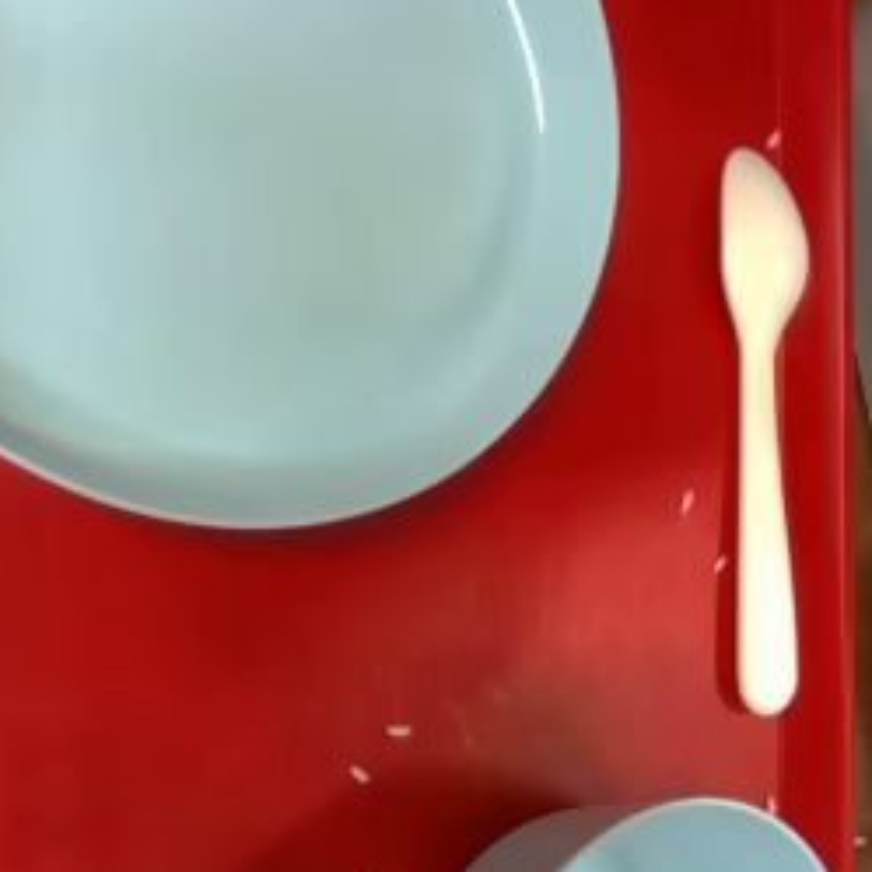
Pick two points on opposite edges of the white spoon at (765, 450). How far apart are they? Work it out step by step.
True size ≈ 15.4 cm
Edges: (765, 162), (765, 712)
Size in the image = 712 − 162 = 550 px
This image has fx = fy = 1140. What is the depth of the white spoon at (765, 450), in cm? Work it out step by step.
Distance = focal length × true size ÷ size in the image = 1140 × 15.4 ÷ 550 = 31.9 cm
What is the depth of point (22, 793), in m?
0.223
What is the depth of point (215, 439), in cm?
23.7
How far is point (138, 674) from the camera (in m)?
0.234
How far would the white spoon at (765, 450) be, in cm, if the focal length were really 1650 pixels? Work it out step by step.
Distance = focal length × true size ÷ size in the image = 1650 × 15.4 ÷ 550 = 46.2 cm
